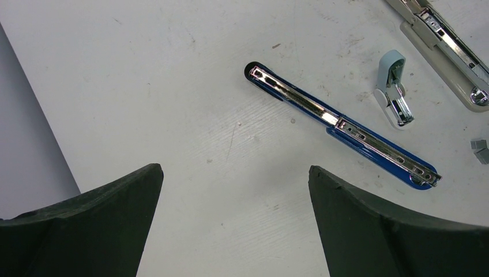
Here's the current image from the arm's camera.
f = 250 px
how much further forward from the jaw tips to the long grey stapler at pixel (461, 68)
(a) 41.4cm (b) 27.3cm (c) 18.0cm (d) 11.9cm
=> (c) 18.0cm
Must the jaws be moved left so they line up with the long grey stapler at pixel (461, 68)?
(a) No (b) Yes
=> (a) No
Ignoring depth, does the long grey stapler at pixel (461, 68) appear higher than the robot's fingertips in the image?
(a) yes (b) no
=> (a) yes
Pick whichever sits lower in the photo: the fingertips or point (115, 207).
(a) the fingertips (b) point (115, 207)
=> (b) point (115, 207)
